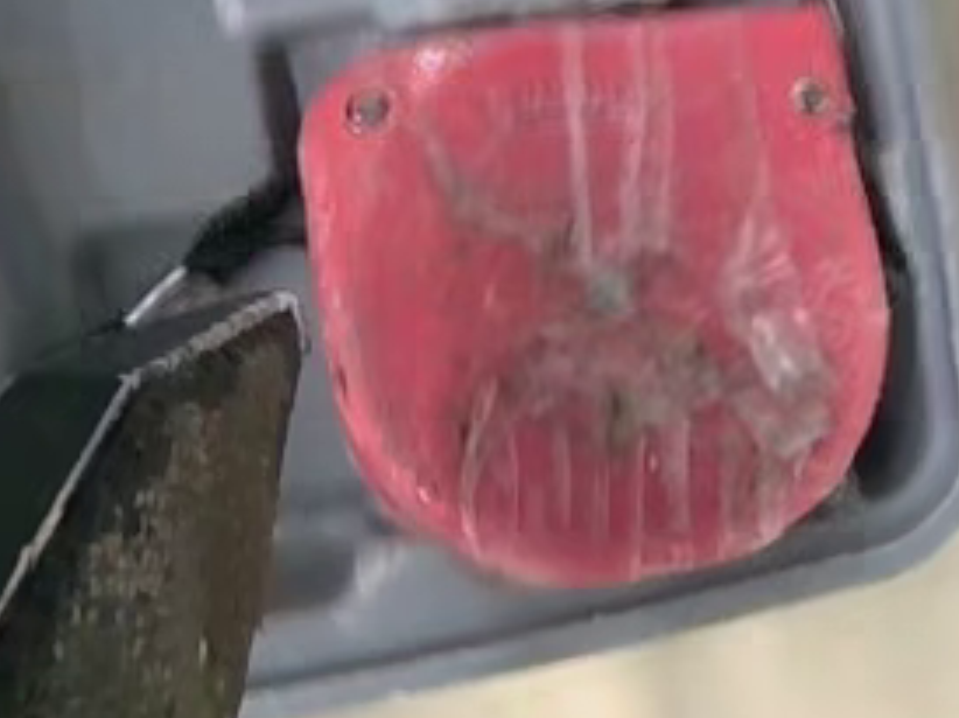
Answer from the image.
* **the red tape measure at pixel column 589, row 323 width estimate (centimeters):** 5.9
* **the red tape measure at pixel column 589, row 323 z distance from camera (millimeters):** 139
